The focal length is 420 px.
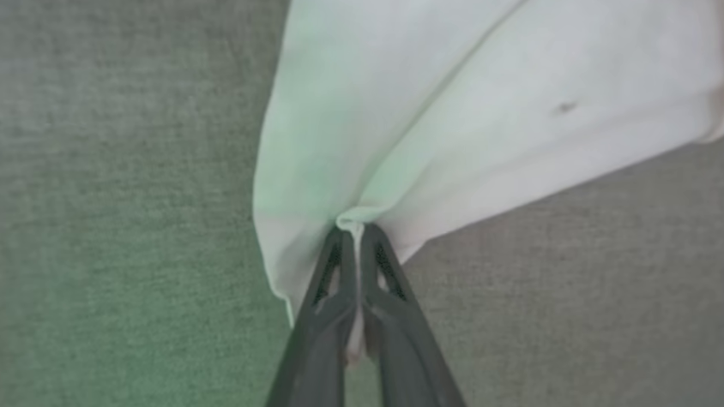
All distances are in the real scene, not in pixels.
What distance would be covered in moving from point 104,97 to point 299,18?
4.5 centimetres

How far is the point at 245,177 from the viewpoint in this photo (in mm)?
96

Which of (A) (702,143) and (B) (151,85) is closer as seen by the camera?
(B) (151,85)

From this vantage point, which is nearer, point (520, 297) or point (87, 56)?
point (87, 56)

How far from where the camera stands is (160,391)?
10.9cm

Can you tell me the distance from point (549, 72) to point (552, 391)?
0.314 feet

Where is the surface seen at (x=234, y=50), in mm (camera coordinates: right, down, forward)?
(-27, -33, 88)

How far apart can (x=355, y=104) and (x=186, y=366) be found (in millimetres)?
77

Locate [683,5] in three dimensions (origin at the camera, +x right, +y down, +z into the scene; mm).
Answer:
(75, -46, 93)

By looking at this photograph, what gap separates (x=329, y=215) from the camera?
3.87 inches

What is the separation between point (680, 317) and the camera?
130mm

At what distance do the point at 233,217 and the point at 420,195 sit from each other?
4.4 cm

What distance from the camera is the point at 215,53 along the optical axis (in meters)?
0.09

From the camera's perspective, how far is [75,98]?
0.283 ft

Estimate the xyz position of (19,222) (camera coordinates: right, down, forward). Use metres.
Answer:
(-0.076, 0.004, 0.092)

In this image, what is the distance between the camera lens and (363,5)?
86 mm

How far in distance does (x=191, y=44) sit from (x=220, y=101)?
0.043 ft

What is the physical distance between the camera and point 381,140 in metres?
0.10

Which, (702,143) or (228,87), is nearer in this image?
(228,87)

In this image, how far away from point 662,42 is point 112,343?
5.85 inches

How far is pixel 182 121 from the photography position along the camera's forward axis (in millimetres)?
91
